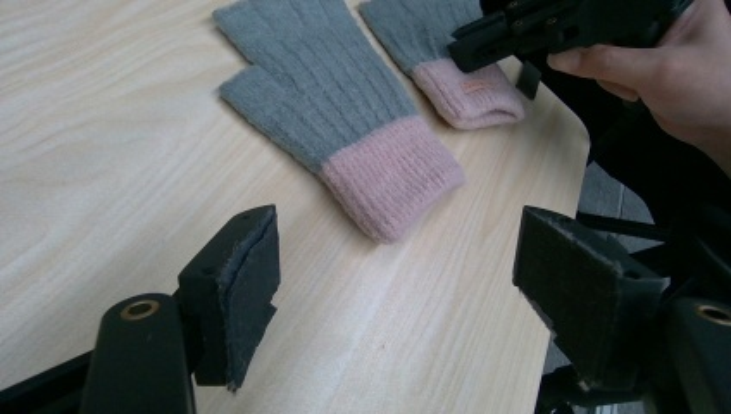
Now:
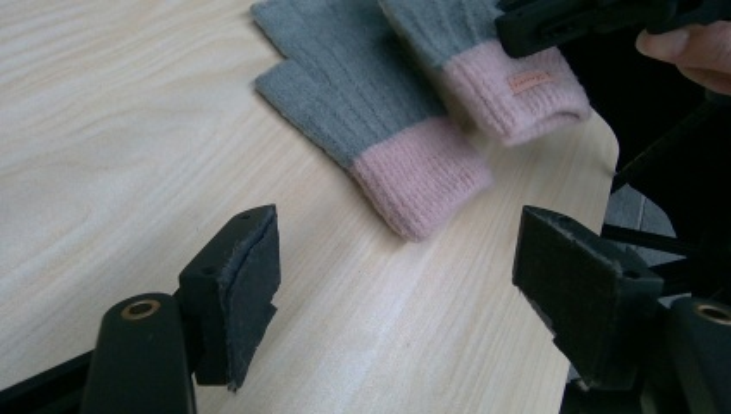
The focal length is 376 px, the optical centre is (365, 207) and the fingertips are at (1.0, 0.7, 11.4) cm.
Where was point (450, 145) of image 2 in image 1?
[420, 145]
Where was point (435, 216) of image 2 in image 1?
[405, 217]
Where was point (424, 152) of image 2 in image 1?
[394, 153]
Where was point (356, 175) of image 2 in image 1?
[325, 179]
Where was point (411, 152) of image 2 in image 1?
[380, 154]
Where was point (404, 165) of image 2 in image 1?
[373, 167]
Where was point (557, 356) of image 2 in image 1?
[533, 349]
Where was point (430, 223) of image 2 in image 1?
[400, 224]
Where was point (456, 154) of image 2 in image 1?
[425, 154]
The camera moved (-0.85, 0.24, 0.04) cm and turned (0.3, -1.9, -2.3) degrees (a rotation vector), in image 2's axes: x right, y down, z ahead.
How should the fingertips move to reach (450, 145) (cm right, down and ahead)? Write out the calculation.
Match in image 1: (420, 145)
Lens distortion: small
Without the rotation = (420, 145) rotated by (-0.3, 1.9, 2.3) degrees = (435, 149)
Disparity in x = 435 − 450 = -15 px
Pixels from centre = 435 − 365 = 70 px
Depth = (focal length × move right − pixels from centre × move ahead) / disparity = (376 × (-0.85) − 70 × 0.04) / (-15) = (-319.6 − 2.8) / (-15) = -322.4 / (-15) = 21.5 cm
Right of the camera = (x − centre x) × depth / focal length = (450 − 365) × 21.5 / 376 = 4.9 cm
Down from the camera = (y − centre y) × depth / focal length = (145 − 207) × 21.5 / 376 = -3.5 cm
From the fingertips = (right, down, depth) − fingertips = (4.9, -3.5, 21.5) − (1.0, 0.7, 11.4) = (3.9, -4.2, 10.1) cm
Between the fingers? no
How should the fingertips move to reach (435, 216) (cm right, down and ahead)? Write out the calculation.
Match in image 1: (405, 217)
Lens distortion: small
Without the rotation = (405, 217) rotated by (-0.3, 1.9, 2.3) degrees = (417, 221)
Disparity in x = 417 − 435 = -18 px
Pixels from centre = 417 − 365 = 52 px
Depth = (focal length × move right − pixels from centre × move ahead) / disparity = (376 × (-0.85) − 52 × 0.04) / (-18) = (-319.6 − 2.08) / (-18) = -321.68 / (-18) = 17.9 cm
Right of the camera = (x − centre x) × depth / focal length = (435 − 365) × 17.9 / 376 = 3.3 cm
Down from the camera = (y − centre y) × depth / focal length = (216 − 207) × 17.9 / 376 = 0.4 cm
From the fingertips = (right, down, depth) − fingertips = (3.3, 0.4, 17.9) − (1.0, 0.7, 11.4) = (2.3, -0.3, 6.5) cm
Between the fingers? no
